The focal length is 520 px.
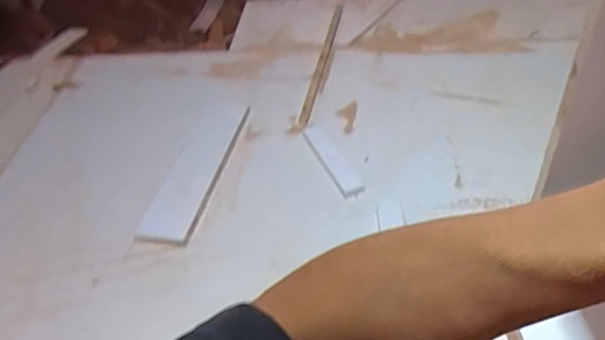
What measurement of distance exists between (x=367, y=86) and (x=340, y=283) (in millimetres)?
887

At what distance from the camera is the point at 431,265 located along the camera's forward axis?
272 millimetres

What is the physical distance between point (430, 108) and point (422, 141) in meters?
0.098

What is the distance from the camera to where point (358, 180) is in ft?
3.221

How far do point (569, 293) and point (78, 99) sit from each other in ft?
4.243

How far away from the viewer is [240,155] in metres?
1.030

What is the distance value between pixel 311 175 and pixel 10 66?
0.867m

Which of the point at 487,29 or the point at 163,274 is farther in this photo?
the point at 487,29

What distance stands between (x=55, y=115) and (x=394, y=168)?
856 millimetres

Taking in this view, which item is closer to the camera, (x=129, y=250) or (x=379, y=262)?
(x=379, y=262)

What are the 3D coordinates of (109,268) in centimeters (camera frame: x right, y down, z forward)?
(-31.0, 15.9, 86.5)

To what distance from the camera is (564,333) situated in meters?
0.613

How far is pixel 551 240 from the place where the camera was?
23.8cm

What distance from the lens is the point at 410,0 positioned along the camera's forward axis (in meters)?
1.522

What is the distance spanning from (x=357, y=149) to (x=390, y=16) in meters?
0.563

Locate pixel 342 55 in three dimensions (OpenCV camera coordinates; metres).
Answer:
(0.099, -0.282, 1.267)

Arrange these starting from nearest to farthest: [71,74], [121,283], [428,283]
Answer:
[428,283] < [121,283] < [71,74]

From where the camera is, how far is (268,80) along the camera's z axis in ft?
3.853

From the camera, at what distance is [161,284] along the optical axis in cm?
85.4

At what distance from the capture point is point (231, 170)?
1007mm

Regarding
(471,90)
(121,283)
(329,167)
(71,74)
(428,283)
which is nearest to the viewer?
(428,283)

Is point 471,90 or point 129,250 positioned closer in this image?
point 129,250

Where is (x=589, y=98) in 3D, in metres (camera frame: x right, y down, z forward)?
(0.258, -0.064, 0.452)
